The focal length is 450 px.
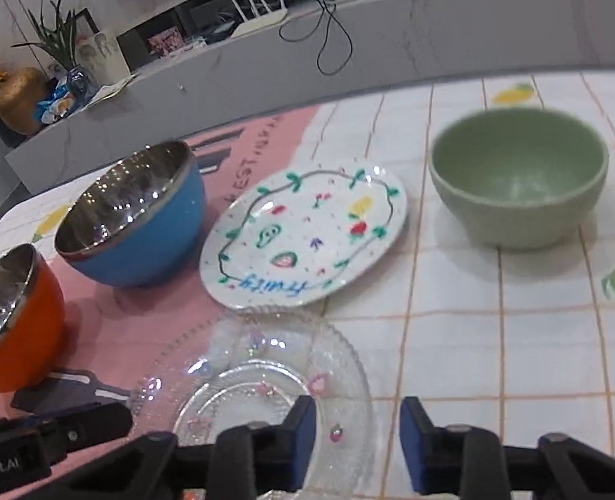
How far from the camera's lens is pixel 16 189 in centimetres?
232.5

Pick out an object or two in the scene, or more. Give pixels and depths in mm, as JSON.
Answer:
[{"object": "painted plate", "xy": [304, 238], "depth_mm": 302}, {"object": "green bowl", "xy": [517, 175], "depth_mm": 253}, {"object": "table", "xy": [485, 329], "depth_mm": 208}]

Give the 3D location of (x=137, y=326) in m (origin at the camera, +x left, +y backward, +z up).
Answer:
(0.127, -0.313, -0.053)

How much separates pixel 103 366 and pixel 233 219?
0.148 meters

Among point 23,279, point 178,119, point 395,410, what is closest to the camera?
point 395,410

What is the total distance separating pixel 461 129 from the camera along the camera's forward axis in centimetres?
25.1

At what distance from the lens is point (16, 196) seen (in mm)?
2301

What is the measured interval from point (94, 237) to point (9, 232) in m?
0.439

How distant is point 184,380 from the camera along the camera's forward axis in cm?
25.9

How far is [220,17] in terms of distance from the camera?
1582 millimetres

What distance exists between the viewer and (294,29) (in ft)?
4.383

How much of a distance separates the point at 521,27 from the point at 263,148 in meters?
1.147

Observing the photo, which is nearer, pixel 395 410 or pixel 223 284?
pixel 395 410

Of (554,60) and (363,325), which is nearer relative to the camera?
(363,325)

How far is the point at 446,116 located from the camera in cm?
36.4

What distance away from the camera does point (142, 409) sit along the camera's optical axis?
0.247 meters

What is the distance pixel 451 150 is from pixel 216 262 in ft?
0.570

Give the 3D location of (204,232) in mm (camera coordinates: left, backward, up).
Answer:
(86, -369, 16)
